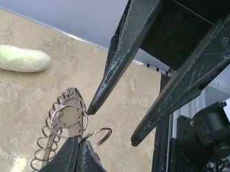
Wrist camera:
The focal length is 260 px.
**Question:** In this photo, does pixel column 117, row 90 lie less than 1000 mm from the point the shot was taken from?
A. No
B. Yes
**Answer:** B

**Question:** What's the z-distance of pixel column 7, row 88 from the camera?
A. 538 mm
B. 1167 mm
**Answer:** A

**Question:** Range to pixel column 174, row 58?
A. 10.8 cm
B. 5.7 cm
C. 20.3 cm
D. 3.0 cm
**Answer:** C

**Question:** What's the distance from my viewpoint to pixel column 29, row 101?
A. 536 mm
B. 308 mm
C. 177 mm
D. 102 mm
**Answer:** A

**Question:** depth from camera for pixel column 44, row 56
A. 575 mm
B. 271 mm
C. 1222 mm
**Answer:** A

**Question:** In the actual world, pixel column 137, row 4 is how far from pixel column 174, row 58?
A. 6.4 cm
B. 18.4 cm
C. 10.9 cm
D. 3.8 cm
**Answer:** A

